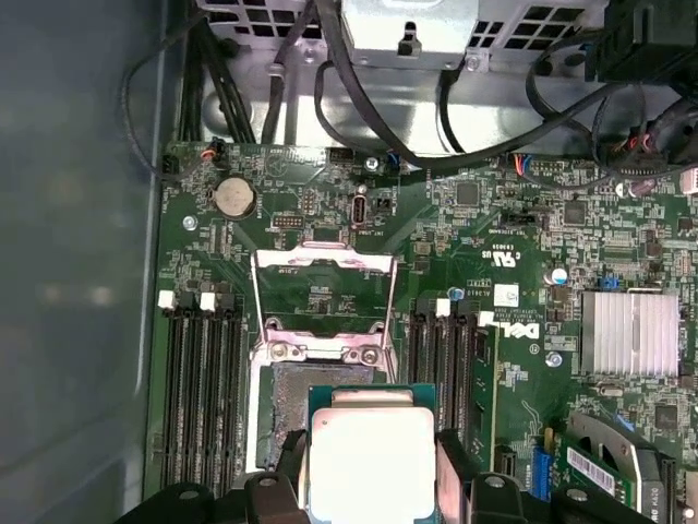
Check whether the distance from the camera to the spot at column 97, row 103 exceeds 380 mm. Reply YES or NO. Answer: NO
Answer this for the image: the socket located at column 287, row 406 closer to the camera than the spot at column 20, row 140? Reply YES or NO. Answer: NO
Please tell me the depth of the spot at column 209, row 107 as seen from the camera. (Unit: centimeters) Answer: 24.9 cm
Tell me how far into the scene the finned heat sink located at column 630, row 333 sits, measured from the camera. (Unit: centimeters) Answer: 21.7 cm
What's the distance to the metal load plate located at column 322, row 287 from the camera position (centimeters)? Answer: 22.9 cm
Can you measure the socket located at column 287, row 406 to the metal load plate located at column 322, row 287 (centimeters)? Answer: 6.4 cm
